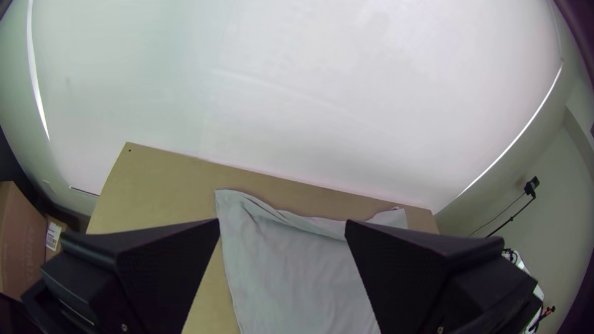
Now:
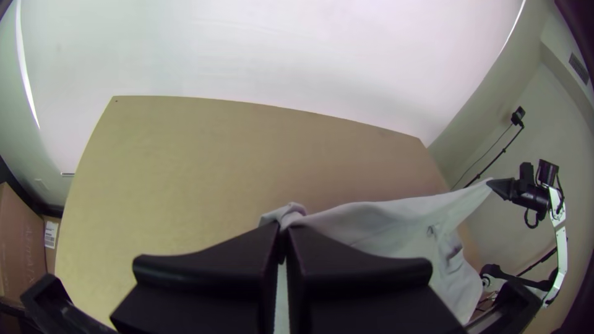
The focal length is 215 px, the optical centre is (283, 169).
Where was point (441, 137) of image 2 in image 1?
[450, 203]
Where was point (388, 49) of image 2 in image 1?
[418, 131]
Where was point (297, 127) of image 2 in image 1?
[310, 207]
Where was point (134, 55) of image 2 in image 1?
[148, 106]
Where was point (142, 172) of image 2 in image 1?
hidden
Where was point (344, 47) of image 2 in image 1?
[374, 129]
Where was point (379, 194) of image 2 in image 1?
hidden
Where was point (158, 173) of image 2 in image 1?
hidden
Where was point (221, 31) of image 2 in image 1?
[245, 100]
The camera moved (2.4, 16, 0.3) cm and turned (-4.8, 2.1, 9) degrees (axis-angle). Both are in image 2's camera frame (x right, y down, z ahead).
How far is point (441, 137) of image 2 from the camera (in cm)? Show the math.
Same point in image 1: (450, 203)
Lens distortion: too large to triangulate
Depth by eye ≈ 101.0 cm
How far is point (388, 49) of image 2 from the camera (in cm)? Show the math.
Same point in image 1: (418, 131)
Lens distortion: too large to triangulate
Depth by eye ≈ 53.3 cm
